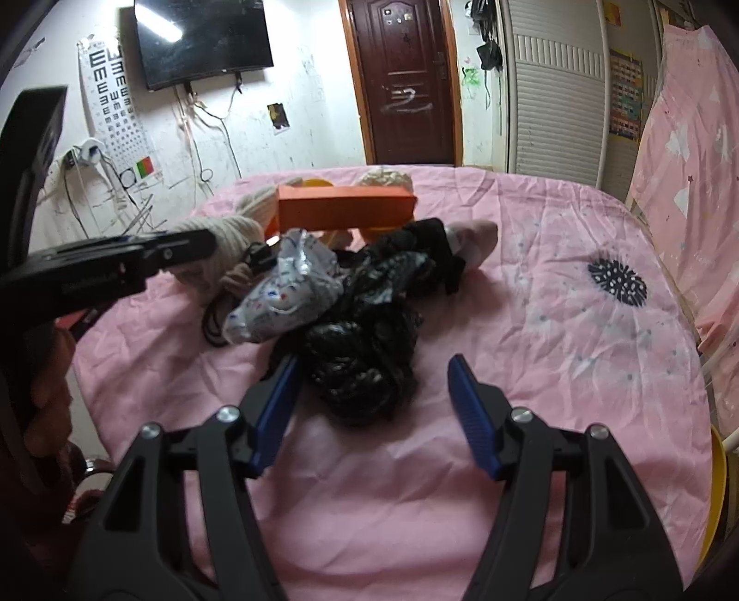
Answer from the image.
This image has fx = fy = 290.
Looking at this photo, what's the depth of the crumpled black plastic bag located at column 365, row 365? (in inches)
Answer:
4.0
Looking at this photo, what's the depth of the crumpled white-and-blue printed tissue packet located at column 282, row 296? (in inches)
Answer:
4.5
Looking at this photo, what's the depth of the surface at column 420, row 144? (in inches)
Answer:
92.8
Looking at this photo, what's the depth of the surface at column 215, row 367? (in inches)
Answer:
5.5
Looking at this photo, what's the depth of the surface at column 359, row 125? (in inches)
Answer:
90.7
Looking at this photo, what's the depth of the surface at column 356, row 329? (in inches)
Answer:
4.2
